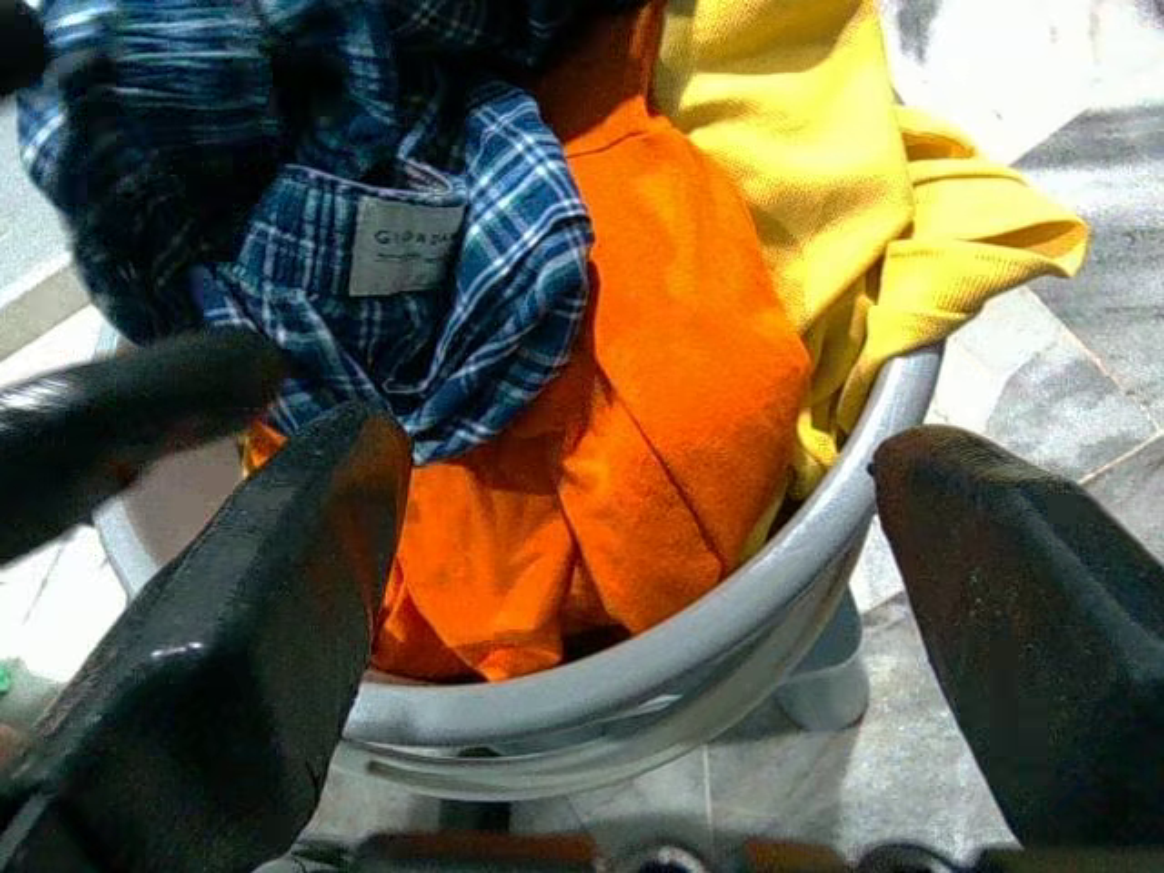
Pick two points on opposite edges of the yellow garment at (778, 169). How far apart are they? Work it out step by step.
True span ≈ 12.7 cm
Edges: (664, 33), (924, 344)
Span in the image = √((924 − 664)² + (344 − 33)²) = 405 px
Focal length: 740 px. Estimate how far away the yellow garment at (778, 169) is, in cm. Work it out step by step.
Distance from the camera = focal length × true span / span in the image = 740 × 12.7 / 405 = 23.2 cm
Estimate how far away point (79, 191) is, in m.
0.169
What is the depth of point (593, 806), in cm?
73.1
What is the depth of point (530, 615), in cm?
24.8
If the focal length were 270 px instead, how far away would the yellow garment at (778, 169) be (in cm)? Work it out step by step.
Distance from the camera = focal length × true span / span in the image = 270 × 12.7 / 405 = 8.5 cm
